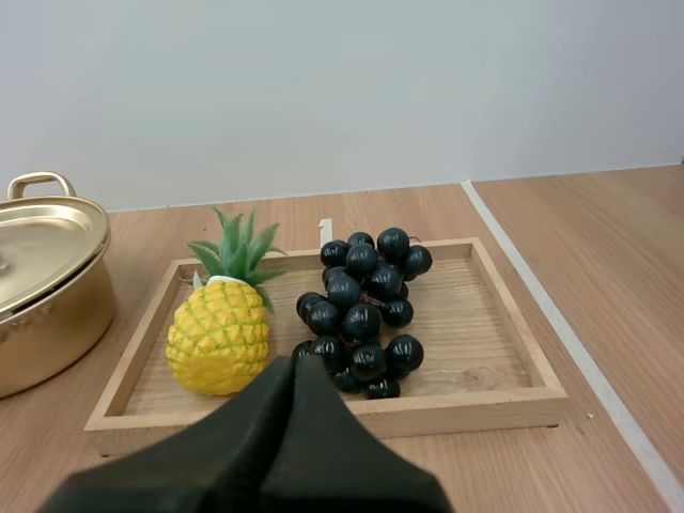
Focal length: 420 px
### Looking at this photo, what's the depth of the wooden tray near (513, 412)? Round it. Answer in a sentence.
It's roughly 0.22 metres from the lens.

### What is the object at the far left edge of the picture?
A gold-coloured pot with a lid

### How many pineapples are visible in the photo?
There is one pineapple visible.

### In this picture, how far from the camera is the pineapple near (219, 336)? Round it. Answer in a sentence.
It's about 0.22 metres away.

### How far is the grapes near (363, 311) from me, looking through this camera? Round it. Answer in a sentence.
It's about 0.23 metres away.

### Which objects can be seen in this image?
The image shows a lidded gold-coloured pot, a yellow pineapple, a bunch of dark grapes, a wooden tray, and a black gripper on a wooden surface.

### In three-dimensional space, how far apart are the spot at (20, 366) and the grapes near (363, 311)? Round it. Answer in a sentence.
It comes to 0.22 metres.

